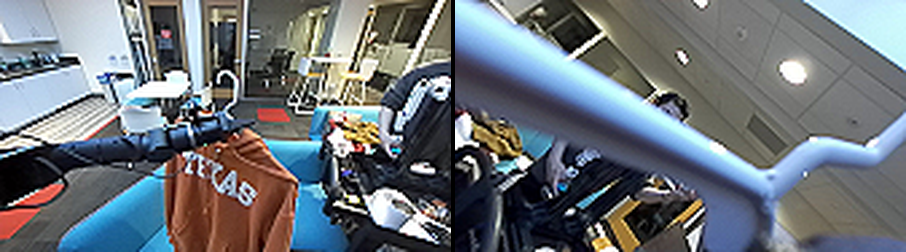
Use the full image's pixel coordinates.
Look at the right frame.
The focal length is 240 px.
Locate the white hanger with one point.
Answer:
[623, 127]

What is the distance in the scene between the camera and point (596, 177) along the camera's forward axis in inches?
42.46

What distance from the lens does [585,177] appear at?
1.05m

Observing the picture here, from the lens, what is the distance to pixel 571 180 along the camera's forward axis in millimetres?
1055

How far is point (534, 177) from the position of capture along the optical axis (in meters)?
1.15

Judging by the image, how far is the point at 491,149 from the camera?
1.48m

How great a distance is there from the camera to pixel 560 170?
1055mm

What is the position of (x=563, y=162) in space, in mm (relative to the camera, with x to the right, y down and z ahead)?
(-516, 135, 1091)

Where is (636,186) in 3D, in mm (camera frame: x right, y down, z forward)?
(-210, 275, 1231)

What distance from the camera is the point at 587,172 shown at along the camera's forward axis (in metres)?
1.06

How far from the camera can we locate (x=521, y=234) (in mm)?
870

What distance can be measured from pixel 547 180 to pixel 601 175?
269 mm
